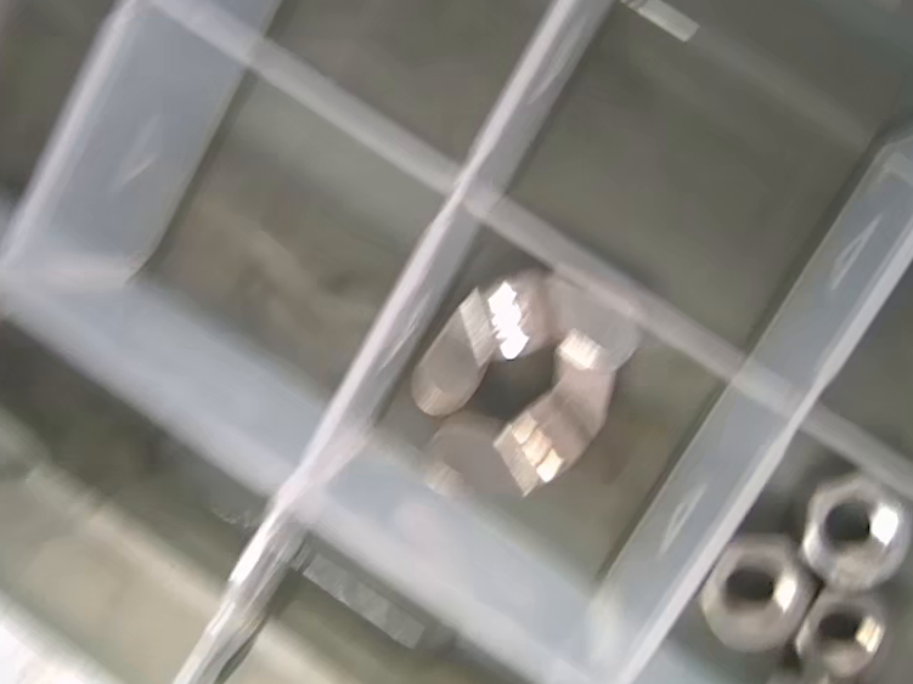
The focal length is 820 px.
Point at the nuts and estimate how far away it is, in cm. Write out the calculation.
Position in the image: (759, 623)
Edge pixels: (727, 648), (786, 539)
Apparent size = √((786 - 727)² + (648 - 539)²) = 124 px
Actual size ≈ 2.9 cm
Distance = focal length · actual size / apparent size = 820 · 2.9 / 124 = 19.2 cm
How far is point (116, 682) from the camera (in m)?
0.184
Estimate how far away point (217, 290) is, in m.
0.221
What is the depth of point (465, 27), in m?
0.207
